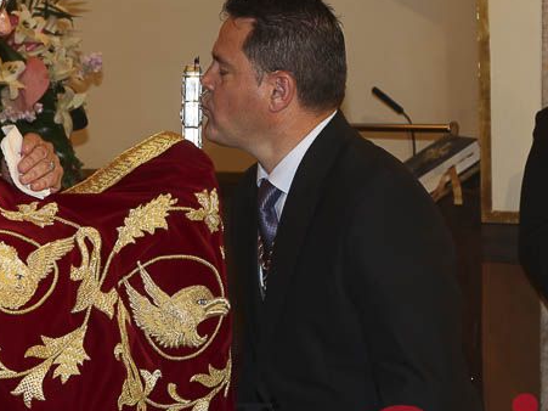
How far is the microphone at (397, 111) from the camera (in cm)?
662.5
